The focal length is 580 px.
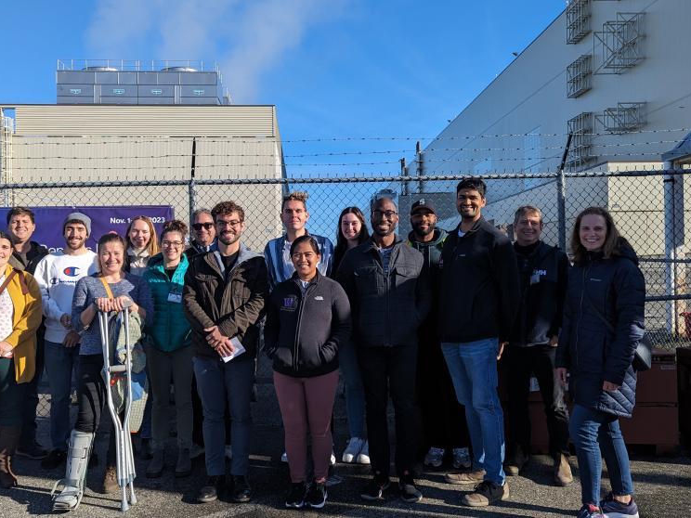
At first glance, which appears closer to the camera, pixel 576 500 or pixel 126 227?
pixel 576 500

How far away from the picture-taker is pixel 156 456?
4.42 metres

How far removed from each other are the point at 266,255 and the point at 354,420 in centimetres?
152

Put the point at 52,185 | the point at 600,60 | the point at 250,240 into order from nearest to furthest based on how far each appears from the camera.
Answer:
the point at 52,185, the point at 250,240, the point at 600,60

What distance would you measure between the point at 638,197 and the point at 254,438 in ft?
51.5

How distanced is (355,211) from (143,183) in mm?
2275

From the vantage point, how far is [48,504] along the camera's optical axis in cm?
387

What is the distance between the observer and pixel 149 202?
20551mm

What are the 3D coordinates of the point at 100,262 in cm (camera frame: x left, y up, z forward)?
(174, -2, 408)

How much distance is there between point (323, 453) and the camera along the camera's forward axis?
3874mm

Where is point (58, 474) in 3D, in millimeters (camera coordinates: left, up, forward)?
(2227, -1672, 4432)

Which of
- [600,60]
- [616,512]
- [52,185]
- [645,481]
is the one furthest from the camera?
[600,60]

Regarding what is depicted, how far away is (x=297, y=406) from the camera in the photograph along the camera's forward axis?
3.85 m

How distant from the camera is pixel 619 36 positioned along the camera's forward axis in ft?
83.0

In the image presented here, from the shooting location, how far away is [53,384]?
458 cm

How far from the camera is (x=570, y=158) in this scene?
29326 mm

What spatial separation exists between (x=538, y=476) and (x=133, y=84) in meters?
55.7

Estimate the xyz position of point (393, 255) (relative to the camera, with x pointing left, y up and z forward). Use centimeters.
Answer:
(-32, 2, 399)

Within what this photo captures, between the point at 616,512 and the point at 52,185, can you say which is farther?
the point at 52,185

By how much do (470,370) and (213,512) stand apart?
194 cm

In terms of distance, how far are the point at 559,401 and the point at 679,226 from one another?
7.43 m

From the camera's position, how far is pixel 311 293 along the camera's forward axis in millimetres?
3852

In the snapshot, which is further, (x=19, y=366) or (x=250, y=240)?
(x=250, y=240)
